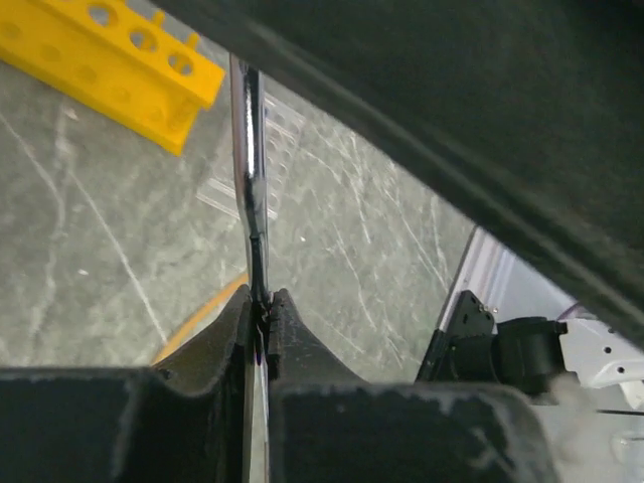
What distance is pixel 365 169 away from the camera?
1.867 feet

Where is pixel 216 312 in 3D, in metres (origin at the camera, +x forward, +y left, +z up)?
(0.392, 0.097, -0.065)

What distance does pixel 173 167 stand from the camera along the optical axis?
405mm

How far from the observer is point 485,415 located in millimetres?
34

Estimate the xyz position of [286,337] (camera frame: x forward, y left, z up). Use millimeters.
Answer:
(97, 8, -22)

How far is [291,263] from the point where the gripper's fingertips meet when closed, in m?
0.309

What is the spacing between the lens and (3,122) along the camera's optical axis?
325 mm

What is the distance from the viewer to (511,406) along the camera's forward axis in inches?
1.38

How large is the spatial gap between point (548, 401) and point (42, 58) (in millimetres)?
575

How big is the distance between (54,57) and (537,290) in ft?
2.402

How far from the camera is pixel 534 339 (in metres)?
0.462

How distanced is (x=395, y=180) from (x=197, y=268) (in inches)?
12.48

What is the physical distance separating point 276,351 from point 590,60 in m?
0.070

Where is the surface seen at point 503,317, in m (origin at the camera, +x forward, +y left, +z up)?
(0.656, -0.263, -0.111)

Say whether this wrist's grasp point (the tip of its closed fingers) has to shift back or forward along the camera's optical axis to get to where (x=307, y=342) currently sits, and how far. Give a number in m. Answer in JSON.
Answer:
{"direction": "back", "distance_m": 0.053}

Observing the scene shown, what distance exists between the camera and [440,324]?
570mm

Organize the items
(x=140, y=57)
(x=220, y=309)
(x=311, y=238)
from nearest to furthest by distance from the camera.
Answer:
(x=140, y=57)
(x=220, y=309)
(x=311, y=238)

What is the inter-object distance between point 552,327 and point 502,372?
7.6 centimetres

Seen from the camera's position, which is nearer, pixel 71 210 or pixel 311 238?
pixel 71 210

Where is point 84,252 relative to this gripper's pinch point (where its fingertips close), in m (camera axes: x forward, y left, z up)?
(0.188, 0.174, 0.010)

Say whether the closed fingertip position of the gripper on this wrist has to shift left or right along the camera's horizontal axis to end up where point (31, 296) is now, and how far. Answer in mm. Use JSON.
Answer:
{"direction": "left", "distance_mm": 198}

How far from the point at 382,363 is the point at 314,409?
0.482m

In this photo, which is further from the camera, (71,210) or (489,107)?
(71,210)

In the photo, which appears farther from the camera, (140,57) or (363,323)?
(363,323)

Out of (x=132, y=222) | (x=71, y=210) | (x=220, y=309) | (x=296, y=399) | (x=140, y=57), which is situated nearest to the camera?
(x=296, y=399)

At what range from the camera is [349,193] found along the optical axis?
1.769ft

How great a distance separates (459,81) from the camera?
0.046 metres
